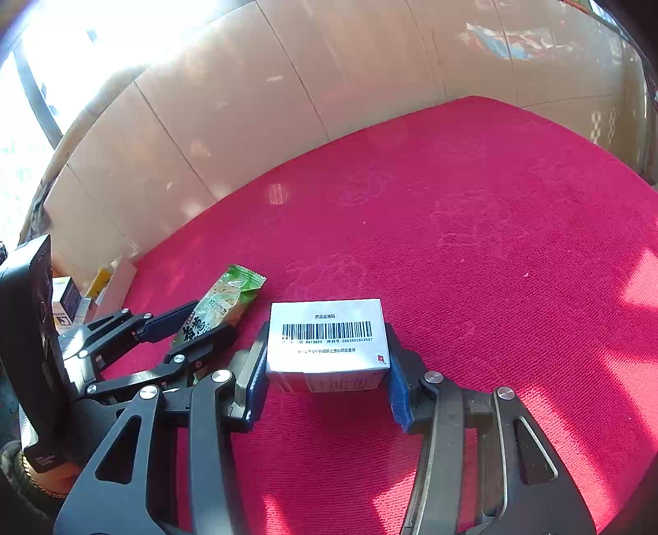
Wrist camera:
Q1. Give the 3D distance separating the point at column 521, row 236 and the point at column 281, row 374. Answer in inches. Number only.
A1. 6.1

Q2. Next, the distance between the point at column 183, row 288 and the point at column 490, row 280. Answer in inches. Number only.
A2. 10.9

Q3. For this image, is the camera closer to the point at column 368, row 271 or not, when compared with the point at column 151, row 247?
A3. yes

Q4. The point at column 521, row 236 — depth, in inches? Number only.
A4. 4.8

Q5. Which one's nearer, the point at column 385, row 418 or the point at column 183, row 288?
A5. point at column 385, row 418

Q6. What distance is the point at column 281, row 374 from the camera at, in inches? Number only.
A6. 3.5

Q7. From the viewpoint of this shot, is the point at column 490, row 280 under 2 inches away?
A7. no

